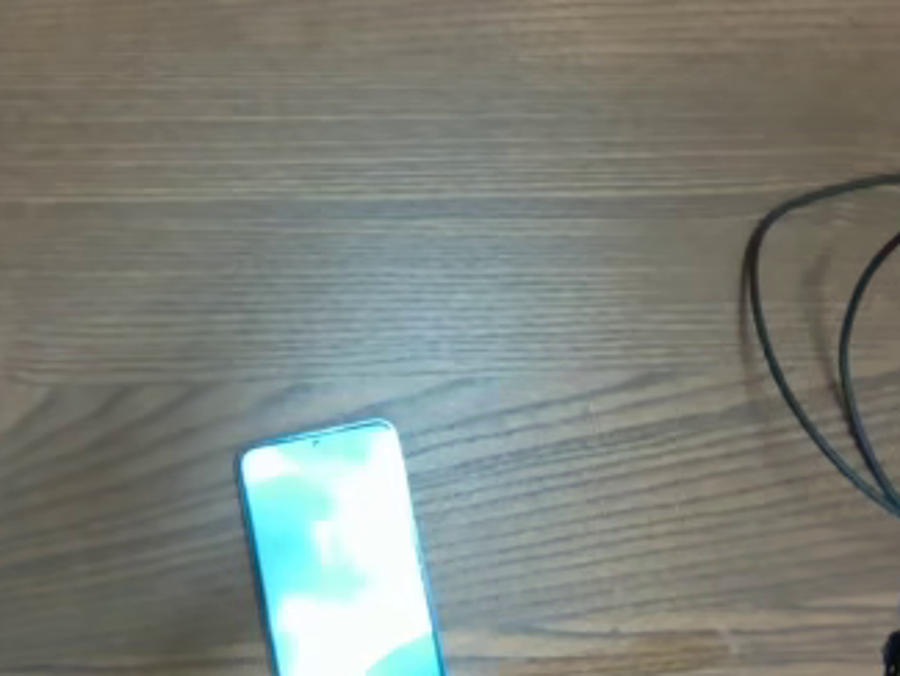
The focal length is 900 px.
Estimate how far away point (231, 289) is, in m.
0.440
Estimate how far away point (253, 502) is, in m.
0.415
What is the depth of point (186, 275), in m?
0.438
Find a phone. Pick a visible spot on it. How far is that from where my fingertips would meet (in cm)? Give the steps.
Where the fingertips would meet: at (402, 630), depth ≈ 9.5 cm
Phone: at (344, 597), depth ≈ 41.3 cm
Ahead = object depth - fingertip depth = 41.3 - 9.5 = 31.8 cm
Right of the fingertips ≈ -3.0 cm
Down from the fingertips ≈ 9.7 cm
Straight-line distance = √(ahead² + right² + down²) = √(31.8² + (-3.0)² + 9.7²) = 33.4 cm
